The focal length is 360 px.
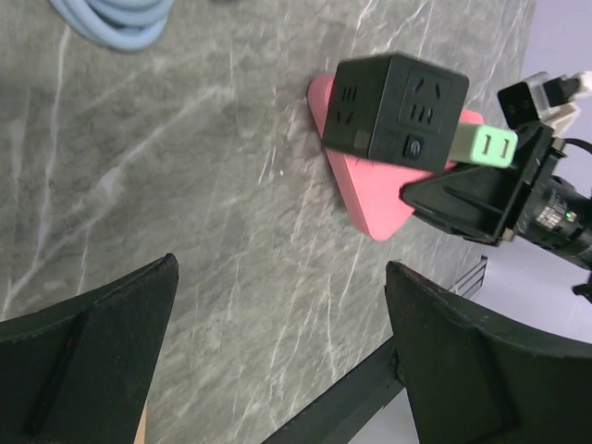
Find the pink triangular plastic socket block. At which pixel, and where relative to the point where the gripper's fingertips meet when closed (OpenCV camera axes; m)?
(370, 203), offset (0.065, -0.034, 0.134)

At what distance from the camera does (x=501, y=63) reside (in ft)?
1.814

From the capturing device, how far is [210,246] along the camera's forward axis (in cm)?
23.7

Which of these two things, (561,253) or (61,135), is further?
(561,253)

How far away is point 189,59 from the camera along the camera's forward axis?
195mm

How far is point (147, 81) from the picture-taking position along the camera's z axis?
182 millimetres

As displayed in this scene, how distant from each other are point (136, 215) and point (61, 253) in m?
0.040

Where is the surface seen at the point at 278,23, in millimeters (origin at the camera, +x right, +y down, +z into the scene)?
(-10, -130, 232)

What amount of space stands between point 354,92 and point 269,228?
114mm

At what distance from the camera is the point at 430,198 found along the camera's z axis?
0.292 m

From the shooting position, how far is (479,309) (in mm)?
95

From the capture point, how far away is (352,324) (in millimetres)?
410

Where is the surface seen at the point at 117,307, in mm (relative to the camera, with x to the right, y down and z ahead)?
(-49, 23, 99)

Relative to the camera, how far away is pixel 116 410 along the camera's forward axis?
99 mm

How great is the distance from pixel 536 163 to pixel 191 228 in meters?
0.266

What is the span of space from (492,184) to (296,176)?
0.530 ft

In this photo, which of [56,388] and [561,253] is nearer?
[56,388]

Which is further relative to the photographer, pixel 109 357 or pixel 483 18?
pixel 483 18
